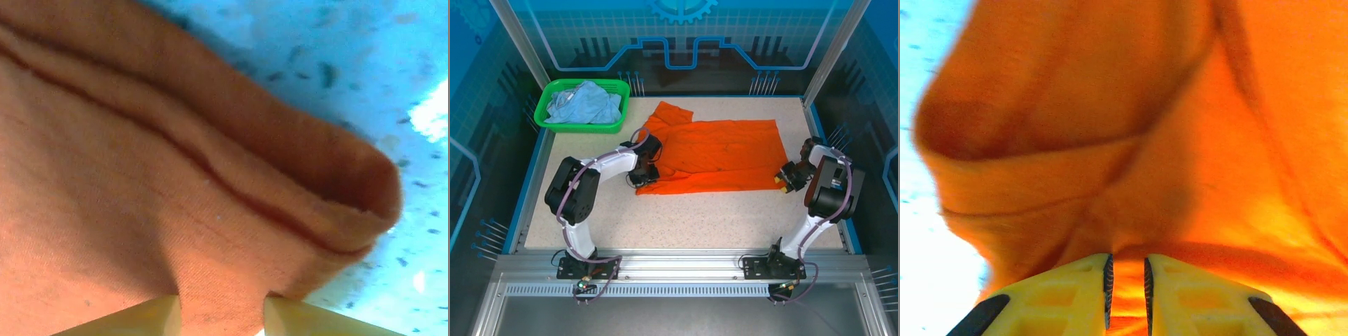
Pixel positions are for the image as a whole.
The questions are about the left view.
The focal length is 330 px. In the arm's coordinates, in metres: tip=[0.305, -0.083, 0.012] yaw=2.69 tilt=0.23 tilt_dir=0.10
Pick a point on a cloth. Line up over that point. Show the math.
Cloth: at (117, 178)
Where the gripper would land: (223, 310)
Offset right in the picture ≈ -0.023 m
Offset up in the picture ≈ 0.043 m
Picture right, in the arm's axes = (cos(yaw), sin(yaw)) = (cos(2.69), sin(2.69)) = (-0.900, 0.436)
Picture up, in the arm's axes = (-sin(yaw), cos(yaw)) = (-0.436, -0.900)
Move = offset right · picture right + offset up · picture up = -0.023 · (-0.900, 0.436) + 0.043 · (-0.436, -0.900) = (0.002, -0.049) m
Goal = tip + move = (0.305, -0.083) + (0.002, -0.049) = (0.307, -0.132) m
Length of the move = √(0.002² + (-0.049)²) = 0.049 m
Lined up already (within 0.02 m)? 0.049 ≥ 0.02, so no
